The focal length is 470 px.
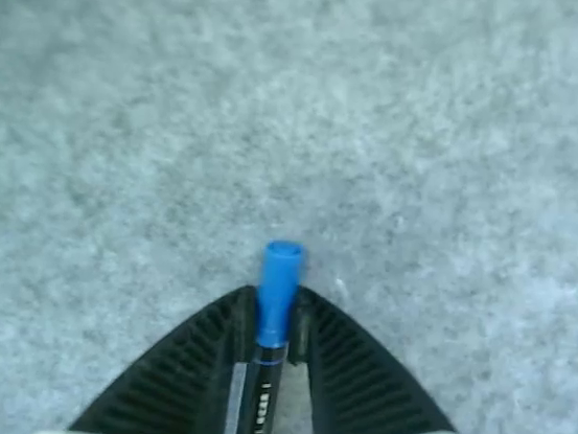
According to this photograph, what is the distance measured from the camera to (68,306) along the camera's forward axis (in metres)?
0.13

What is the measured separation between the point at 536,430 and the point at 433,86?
0.10 metres

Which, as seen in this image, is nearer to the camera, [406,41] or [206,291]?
[406,41]

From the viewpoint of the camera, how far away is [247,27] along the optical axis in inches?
3.99

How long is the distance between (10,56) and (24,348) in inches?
3.14

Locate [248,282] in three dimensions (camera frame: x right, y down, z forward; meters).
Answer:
(-0.011, 0.017, 0.122)

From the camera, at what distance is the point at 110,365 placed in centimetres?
13.6

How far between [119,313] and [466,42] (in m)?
0.11

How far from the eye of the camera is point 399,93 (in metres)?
0.10

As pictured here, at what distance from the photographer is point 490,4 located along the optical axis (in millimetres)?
96

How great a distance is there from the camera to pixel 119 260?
12.4 cm

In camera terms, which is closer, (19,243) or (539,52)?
(539,52)

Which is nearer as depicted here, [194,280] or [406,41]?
[406,41]

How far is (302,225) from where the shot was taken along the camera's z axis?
0.382 feet

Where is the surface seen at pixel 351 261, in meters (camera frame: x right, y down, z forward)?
(0.016, 0.011, 0.119)

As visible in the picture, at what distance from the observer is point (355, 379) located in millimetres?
93

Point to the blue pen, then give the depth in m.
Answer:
[279, 275], 0.114 m

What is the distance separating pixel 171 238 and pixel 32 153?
0.126 ft
